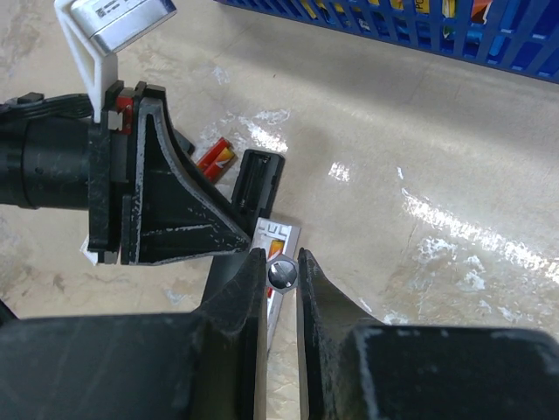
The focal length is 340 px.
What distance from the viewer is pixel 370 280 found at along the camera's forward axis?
0.250 metres

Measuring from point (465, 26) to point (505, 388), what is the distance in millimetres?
221

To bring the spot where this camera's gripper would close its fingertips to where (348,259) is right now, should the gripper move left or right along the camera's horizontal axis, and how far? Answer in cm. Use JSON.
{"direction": "right", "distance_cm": 4.8}

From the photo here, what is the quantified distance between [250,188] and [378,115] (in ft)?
0.386

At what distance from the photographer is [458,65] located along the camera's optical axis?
243 mm

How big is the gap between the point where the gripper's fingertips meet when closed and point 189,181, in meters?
0.087

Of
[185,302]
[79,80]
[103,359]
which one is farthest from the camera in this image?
[79,80]

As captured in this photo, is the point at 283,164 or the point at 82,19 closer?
the point at 82,19

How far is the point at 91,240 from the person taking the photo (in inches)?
7.55

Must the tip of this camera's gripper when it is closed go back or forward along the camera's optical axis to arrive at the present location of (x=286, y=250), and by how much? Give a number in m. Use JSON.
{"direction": "forward", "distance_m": 0.106}

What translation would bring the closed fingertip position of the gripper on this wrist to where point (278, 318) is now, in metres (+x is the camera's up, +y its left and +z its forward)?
(-0.064, 0.005, 0.125)

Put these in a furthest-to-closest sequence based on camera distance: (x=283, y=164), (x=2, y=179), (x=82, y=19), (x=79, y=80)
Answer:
(x=79, y=80), (x=283, y=164), (x=2, y=179), (x=82, y=19)

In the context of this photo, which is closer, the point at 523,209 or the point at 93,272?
the point at 523,209

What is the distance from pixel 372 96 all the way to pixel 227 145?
129 mm

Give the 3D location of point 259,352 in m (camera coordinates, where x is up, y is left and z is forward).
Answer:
(-0.036, 0.007, 0.091)

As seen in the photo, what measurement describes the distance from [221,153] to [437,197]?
0.584ft

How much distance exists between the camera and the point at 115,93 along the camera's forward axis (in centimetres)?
17.9

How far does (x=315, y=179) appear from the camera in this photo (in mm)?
275

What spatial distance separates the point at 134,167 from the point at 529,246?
24.3cm

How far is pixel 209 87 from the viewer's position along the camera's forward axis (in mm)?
326

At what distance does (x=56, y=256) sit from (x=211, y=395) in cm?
42.1

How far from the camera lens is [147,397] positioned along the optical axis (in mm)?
30

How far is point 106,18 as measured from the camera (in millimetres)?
150

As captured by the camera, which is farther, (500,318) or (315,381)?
(500,318)

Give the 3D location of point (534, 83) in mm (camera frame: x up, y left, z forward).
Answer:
(87, -163, 223)

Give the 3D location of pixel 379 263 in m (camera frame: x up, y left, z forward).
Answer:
(-0.035, -0.068, 0.249)

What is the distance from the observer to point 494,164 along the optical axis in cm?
22.7
